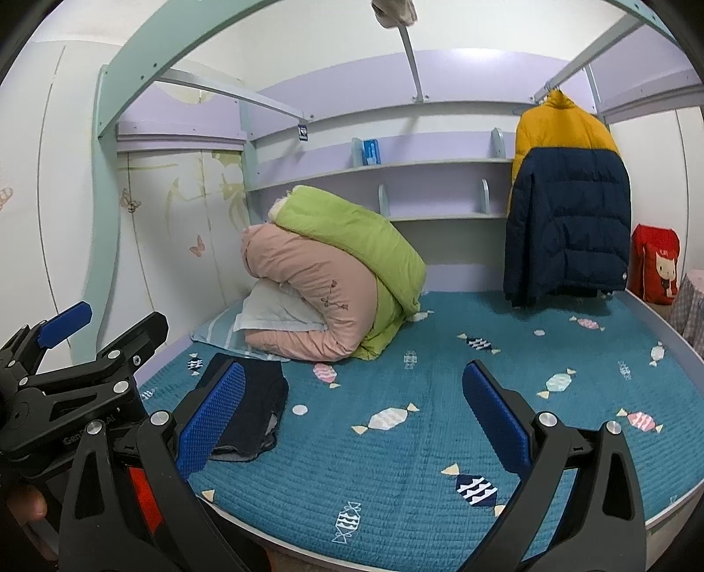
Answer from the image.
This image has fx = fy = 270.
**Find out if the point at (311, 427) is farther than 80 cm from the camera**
Nope

